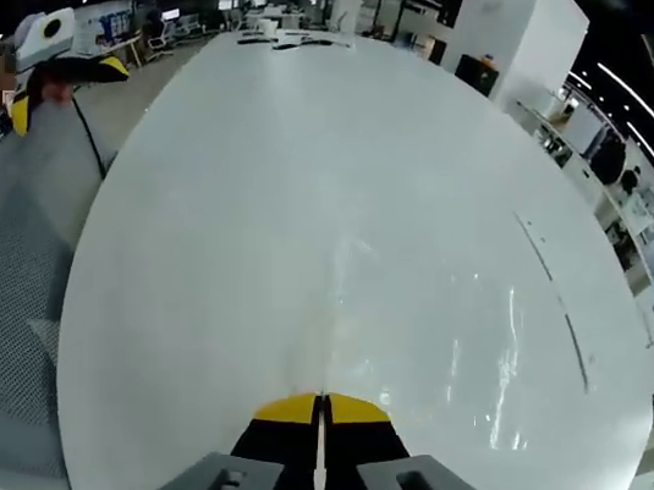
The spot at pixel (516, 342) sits 19.5 centimetres from the camera.
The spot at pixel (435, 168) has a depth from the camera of 33.7 centimetres.
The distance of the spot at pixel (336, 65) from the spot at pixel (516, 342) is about 74.9 centimetres.
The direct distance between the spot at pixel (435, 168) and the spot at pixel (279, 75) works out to 40.4 centimetres.
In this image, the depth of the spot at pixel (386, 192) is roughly 28.0 centimetres.
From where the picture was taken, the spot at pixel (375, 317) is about 19.1 centimetres away.
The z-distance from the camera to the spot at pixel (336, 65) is 60.4 centimetres.
